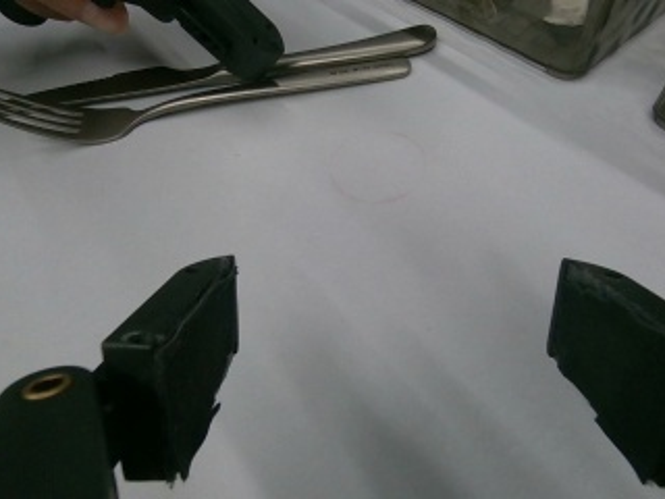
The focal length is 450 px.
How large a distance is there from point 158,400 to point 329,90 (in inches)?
7.01

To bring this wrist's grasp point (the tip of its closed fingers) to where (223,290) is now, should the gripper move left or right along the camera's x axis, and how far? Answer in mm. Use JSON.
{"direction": "left", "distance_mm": 33}

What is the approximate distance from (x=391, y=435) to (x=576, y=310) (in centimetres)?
6.4

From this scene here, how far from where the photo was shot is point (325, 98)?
0.209 m

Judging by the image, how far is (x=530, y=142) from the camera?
17.8cm

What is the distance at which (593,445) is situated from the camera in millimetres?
117

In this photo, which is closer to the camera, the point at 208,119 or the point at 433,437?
the point at 433,437

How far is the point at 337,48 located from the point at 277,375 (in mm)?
158

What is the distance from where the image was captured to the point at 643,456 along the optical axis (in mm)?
70

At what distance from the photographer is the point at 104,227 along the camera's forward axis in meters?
0.183

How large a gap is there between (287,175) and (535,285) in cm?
10.2

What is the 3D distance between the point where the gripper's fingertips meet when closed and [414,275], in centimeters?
4.3

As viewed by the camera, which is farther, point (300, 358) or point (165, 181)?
point (165, 181)

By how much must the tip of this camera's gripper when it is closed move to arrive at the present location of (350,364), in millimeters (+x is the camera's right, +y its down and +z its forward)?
(-7, 29, 27)

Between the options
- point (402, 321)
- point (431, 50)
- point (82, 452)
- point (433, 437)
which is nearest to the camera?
point (82, 452)

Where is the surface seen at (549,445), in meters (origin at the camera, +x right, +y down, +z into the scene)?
(0.058, 0.053, 0.118)

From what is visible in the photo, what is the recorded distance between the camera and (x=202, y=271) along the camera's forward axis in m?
0.086

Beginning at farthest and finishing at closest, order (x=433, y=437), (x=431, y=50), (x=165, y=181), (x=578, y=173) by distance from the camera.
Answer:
(x=431, y=50), (x=165, y=181), (x=578, y=173), (x=433, y=437)

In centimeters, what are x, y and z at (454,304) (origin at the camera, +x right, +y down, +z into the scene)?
(3.9, 1.8, 14.5)

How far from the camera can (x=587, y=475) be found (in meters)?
0.114

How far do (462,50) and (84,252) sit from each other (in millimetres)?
190

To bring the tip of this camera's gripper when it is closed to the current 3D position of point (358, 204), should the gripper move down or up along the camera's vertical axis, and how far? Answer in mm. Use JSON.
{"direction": "up", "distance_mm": 24}

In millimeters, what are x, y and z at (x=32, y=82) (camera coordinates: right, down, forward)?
(-161, -90, 246)

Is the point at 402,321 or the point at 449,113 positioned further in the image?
the point at 449,113

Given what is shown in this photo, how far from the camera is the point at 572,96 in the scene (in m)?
0.189

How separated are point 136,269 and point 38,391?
11.5 centimetres

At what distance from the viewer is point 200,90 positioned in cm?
22.2
